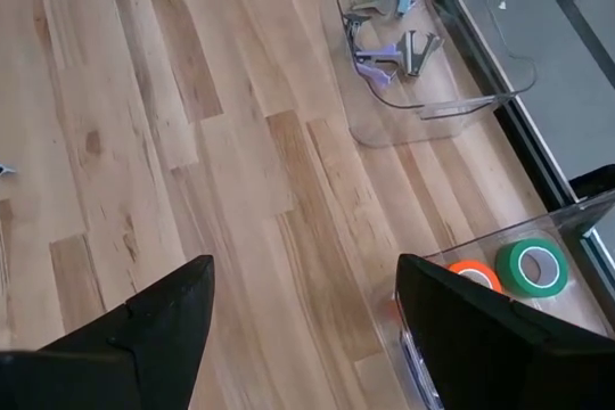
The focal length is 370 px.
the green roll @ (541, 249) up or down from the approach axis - down
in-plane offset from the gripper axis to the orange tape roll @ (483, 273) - right 0.199 m, then down 0.140 m
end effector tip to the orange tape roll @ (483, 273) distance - 0.333 m
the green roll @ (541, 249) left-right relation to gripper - right
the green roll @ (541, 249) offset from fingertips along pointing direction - 0.247 m
